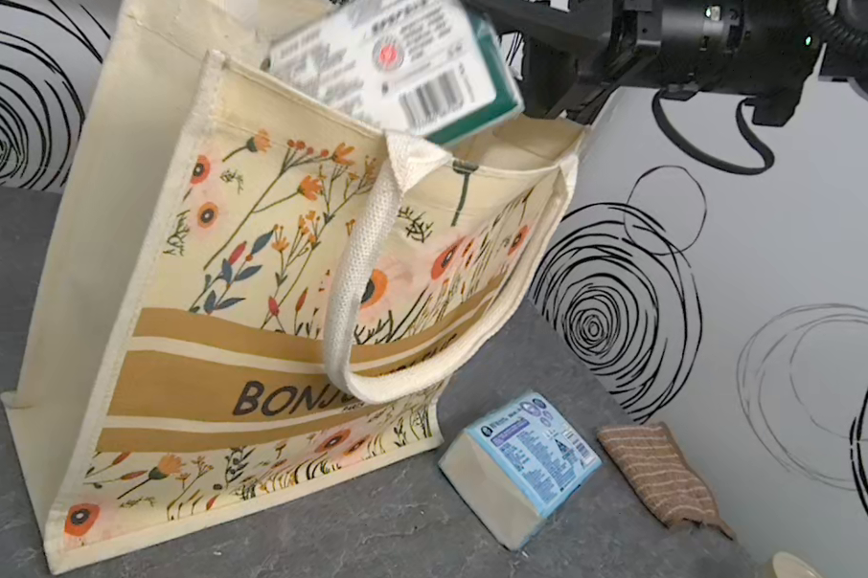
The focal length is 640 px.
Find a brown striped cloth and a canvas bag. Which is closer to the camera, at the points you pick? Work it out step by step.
Brown striped cloth: at (678, 497), depth ≈ 72.5 cm
Canvas bag: at (288, 261), depth ≈ 32.9 cm
Comparison: 32.9 < 72.5
Closer: canvas bag
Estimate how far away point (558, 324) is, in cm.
102.2
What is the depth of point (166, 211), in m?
0.280
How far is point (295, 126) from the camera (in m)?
0.281
